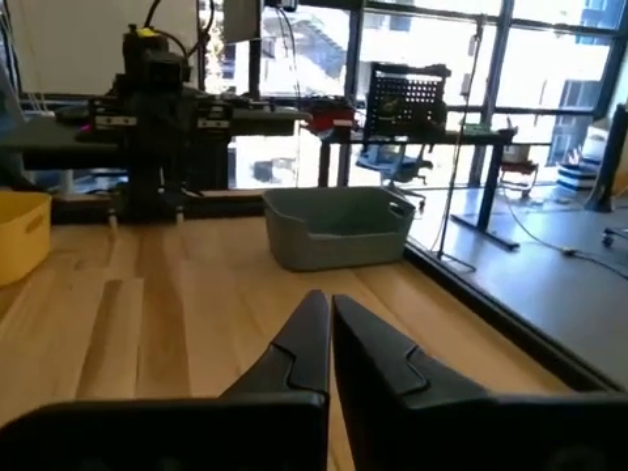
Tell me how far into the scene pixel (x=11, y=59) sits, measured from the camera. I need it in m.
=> 2.657 meters.
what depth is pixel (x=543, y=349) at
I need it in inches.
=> 16.2 inches.
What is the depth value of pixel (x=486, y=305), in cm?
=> 48.4 centimeters.
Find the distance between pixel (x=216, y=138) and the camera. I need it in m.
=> 0.595 meters.
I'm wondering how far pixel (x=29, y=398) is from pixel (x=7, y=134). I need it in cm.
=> 95.5 centimeters.
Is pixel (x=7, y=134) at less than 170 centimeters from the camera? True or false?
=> True.
